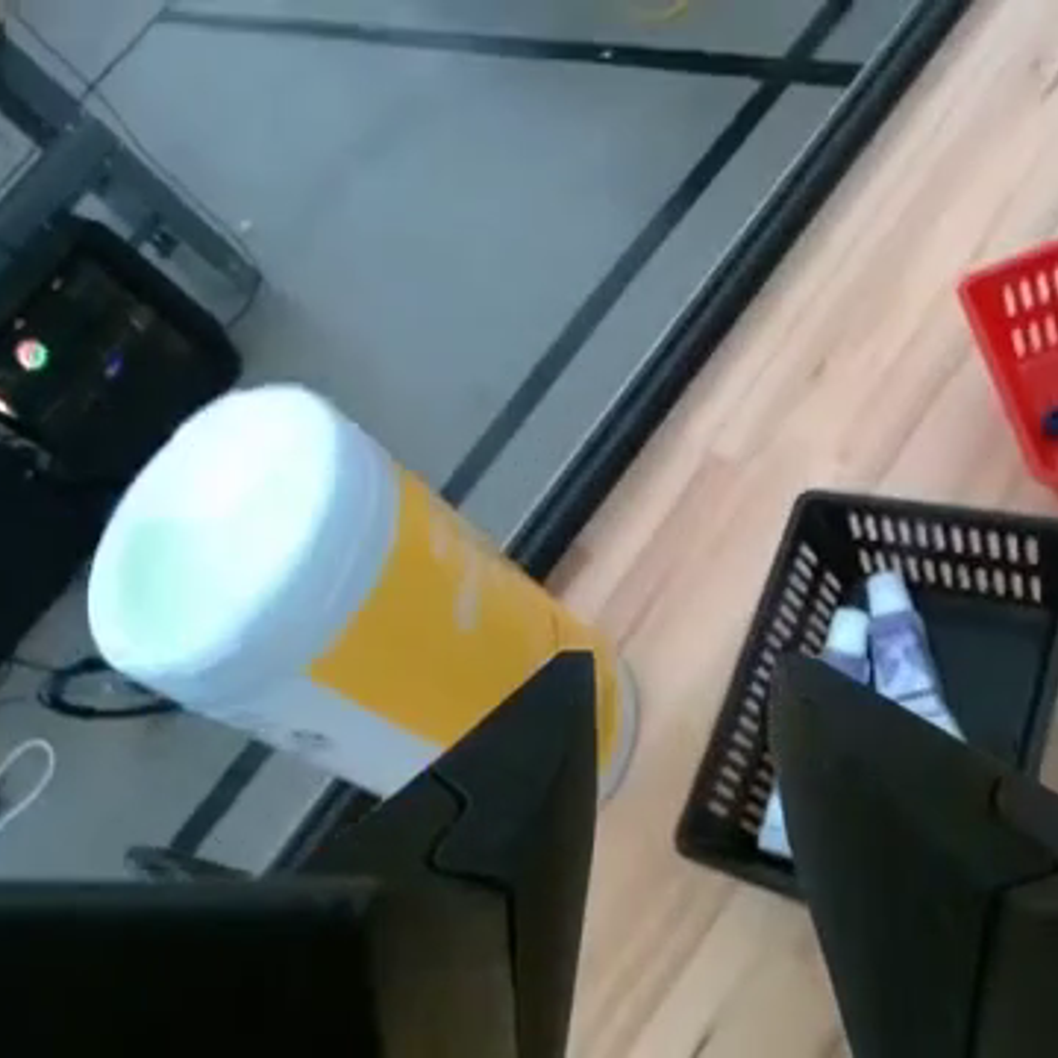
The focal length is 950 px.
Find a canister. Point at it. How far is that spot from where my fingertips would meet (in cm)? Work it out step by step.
Where the fingertips would meet: pixel (689, 704), depth ~ 11.0 cm
Canister: pixel (315, 601), depth ~ 27.8 cm
Ahead = object depth - fingertip depth = 27.8 - 11.0 = 16.8 cm
Right of the fingertips ~ -9.4 cm
Down from the fingertips ~ -0.1 cm
Distance = sqrt(ahead**2 + right**2 + down**2) = sqrt(16.8**2 + (-9.4)**2 + (-0.1)**2) = 19.3 cm
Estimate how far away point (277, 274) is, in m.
2.54
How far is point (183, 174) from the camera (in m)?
3.12
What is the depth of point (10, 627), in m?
2.17
